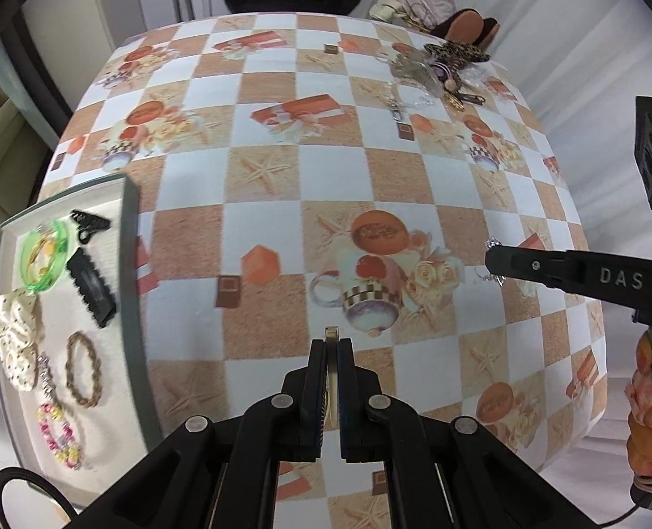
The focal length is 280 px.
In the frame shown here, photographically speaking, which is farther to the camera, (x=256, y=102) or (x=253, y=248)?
(x=256, y=102)

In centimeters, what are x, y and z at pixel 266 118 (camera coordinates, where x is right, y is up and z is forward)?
(-6.4, 15.6, 25.9)

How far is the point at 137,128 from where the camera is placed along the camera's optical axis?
23.4cm

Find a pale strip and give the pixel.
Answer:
(332, 364)

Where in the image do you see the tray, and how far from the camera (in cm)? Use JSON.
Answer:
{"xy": [129, 257], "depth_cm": 18.6}

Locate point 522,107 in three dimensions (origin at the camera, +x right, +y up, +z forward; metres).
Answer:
(0.387, 0.321, 0.377)

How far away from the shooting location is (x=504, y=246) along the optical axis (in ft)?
0.47

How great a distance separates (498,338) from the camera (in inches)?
9.24

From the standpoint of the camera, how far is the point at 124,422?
15.7cm

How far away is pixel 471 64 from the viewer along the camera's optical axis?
0.34 metres

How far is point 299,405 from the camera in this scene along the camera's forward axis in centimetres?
7.4

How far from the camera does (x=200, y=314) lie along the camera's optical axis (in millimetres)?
199

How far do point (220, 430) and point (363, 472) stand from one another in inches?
7.18

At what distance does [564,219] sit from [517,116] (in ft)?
0.68

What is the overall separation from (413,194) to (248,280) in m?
0.18

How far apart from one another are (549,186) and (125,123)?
0.60m

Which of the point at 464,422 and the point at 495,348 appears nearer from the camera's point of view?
the point at 464,422

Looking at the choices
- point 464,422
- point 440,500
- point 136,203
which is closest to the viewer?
point 440,500

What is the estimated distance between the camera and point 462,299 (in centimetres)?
23.9
